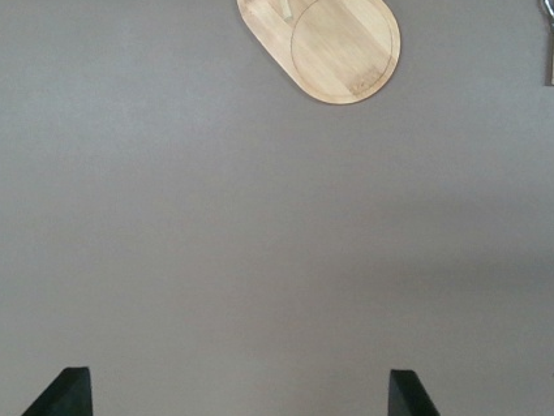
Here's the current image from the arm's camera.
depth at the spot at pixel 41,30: 61.2 centimetres
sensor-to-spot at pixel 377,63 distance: 59.7 centimetres
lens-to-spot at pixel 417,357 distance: 64.8 centimetres
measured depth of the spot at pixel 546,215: 62.1 centimetres
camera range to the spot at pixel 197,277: 64.4 centimetres
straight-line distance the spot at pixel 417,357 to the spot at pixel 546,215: 23.9 centimetres
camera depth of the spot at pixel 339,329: 64.7 centimetres
